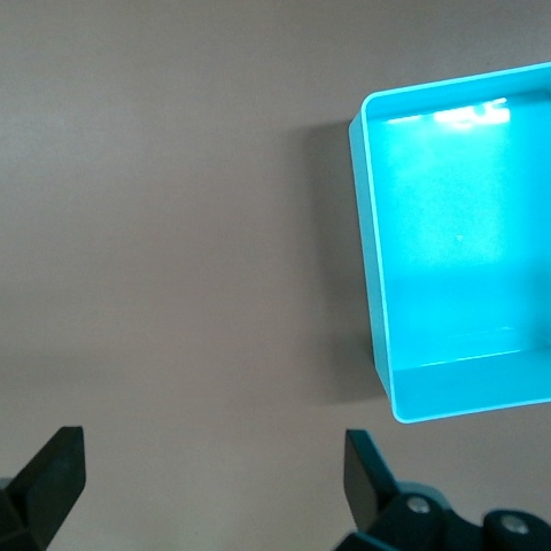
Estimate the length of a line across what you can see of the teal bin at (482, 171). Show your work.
Physical size ~ 31.7 cm
Edge pixels: (478, 76), (515, 405)
Apparent size = sqrt((515 - 478)**2 + (405 - 76)**2) = 331 px
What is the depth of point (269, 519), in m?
0.589
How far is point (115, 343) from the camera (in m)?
0.541
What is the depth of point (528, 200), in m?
0.501
